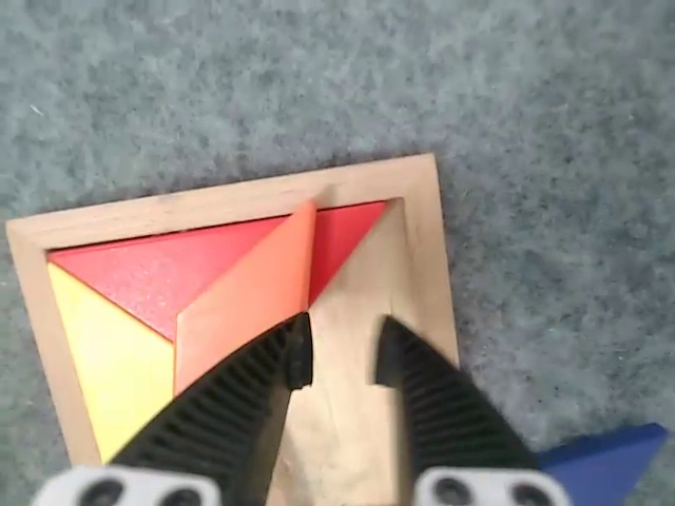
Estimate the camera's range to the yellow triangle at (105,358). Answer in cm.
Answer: 14.8 centimetres
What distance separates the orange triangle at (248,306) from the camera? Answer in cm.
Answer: 14.0 centimetres
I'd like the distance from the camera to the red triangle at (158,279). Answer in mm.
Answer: 142 millimetres
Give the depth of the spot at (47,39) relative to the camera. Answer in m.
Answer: 0.135 metres
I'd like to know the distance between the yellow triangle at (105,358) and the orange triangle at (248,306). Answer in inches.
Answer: 1.9 inches
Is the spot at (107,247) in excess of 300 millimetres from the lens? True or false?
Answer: false
